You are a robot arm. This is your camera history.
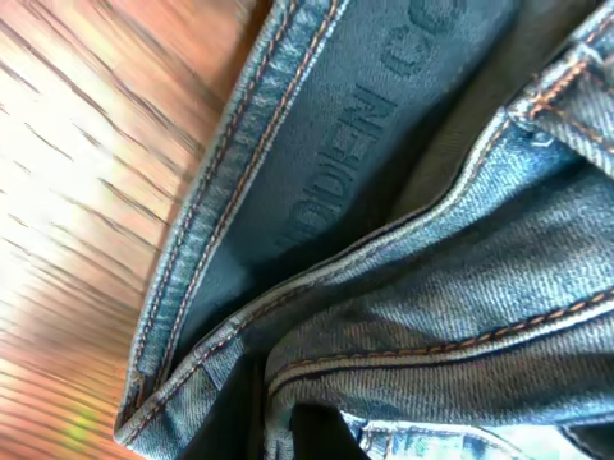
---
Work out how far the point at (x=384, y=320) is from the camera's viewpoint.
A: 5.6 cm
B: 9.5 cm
B
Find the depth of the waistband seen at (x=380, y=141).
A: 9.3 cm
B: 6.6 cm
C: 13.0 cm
A
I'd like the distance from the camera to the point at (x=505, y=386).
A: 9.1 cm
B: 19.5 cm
A
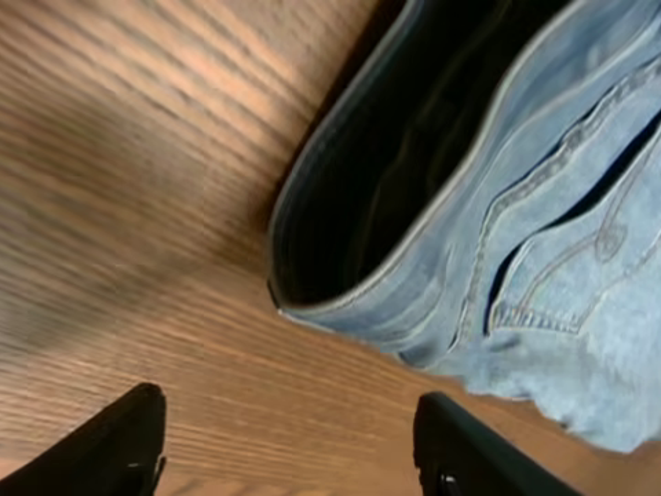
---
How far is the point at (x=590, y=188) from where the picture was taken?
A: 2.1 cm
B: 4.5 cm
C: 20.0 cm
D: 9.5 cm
C
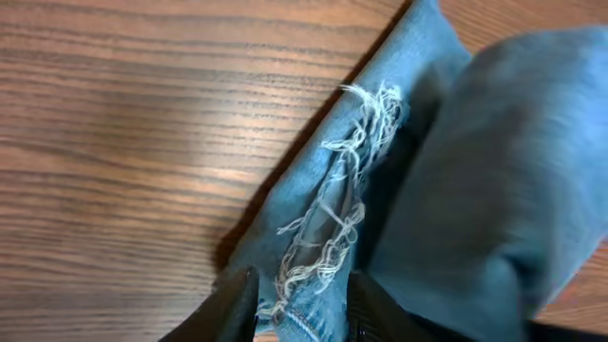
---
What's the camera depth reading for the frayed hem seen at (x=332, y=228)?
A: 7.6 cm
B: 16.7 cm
B
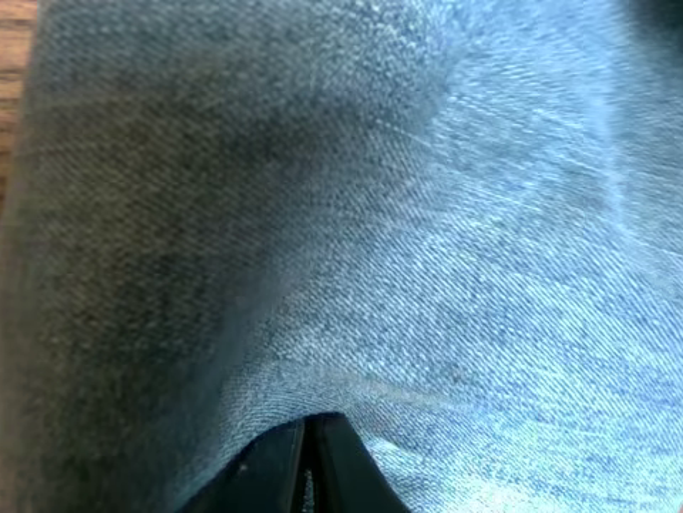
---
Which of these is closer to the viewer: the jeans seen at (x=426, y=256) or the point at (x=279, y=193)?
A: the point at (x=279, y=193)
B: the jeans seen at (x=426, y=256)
A
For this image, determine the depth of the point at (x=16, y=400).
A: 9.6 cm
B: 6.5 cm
A
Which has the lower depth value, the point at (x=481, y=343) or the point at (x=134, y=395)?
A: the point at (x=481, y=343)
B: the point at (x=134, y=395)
B
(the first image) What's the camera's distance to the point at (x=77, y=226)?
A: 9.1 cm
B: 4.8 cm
A
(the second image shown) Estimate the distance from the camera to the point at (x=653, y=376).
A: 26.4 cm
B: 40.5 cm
B
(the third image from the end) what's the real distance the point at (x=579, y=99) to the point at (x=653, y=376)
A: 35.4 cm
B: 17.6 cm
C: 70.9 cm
A
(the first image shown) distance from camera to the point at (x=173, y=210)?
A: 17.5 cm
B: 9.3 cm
B
